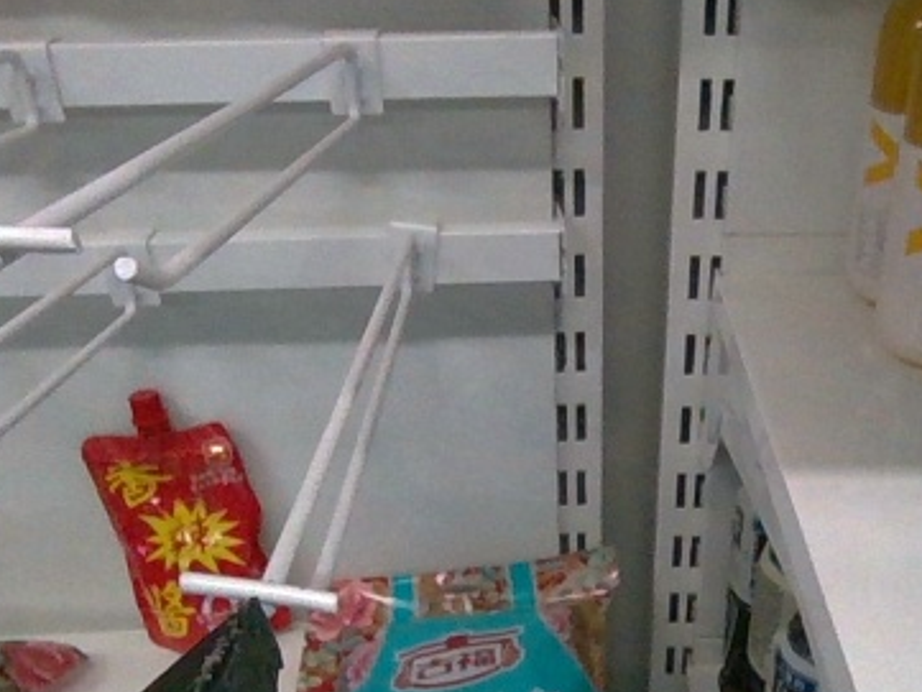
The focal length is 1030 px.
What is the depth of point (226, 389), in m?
0.591
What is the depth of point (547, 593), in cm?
64.7
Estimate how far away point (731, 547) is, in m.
0.676
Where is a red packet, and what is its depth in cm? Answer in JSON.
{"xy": [182, 506], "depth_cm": 61.4}
